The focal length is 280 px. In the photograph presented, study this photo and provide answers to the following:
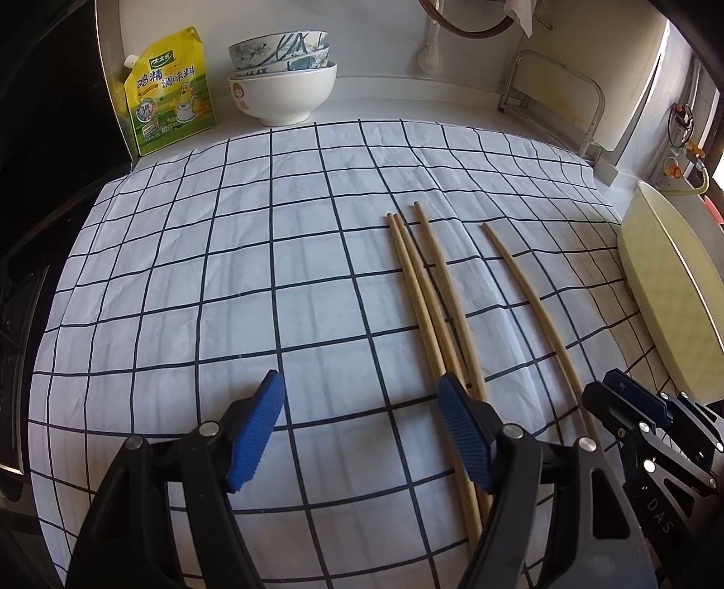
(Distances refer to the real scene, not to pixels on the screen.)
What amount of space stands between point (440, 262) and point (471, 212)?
0.241ft

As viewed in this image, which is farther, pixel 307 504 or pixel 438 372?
pixel 438 372

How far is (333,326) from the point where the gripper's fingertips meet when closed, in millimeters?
30

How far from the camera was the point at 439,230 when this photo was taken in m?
0.186

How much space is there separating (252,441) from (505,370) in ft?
0.416

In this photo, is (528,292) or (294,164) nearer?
(528,292)

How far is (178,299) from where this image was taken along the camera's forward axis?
5.73 inches

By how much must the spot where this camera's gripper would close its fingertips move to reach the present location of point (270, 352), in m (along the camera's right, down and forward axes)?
(-0.045, -0.010, 0.003)

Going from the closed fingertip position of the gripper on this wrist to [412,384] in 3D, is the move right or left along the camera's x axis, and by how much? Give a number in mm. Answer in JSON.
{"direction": "right", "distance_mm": 25}

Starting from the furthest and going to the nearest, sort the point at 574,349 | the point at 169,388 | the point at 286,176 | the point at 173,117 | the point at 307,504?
the point at 173,117
the point at 286,176
the point at 574,349
the point at 169,388
the point at 307,504

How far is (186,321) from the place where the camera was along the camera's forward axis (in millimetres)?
138

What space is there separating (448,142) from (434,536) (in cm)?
33.9

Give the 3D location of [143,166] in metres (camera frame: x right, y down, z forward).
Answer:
(-0.291, -0.183, 0.248)

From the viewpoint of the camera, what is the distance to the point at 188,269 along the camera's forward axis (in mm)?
158

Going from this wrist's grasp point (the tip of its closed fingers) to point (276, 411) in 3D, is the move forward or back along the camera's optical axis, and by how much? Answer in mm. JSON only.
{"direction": "back", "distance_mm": 26}

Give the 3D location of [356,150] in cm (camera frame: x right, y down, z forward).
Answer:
(-0.5, -14.7, 23.8)

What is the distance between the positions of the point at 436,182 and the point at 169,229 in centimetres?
22.9

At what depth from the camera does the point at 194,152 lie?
0.749 feet

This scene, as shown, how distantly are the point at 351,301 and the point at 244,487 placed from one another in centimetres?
11.2

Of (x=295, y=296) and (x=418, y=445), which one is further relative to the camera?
(x=295, y=296)

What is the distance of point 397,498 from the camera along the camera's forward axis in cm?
10.0

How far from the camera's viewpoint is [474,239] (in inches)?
7.38

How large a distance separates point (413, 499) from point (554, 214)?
277 millimetres

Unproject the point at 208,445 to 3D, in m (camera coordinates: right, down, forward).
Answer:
(-0.045, 0.041, 0.064)

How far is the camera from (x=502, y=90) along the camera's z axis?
387 millimetres

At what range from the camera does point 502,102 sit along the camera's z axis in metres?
0.404

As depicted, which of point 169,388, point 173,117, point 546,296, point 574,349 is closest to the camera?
point 169,388
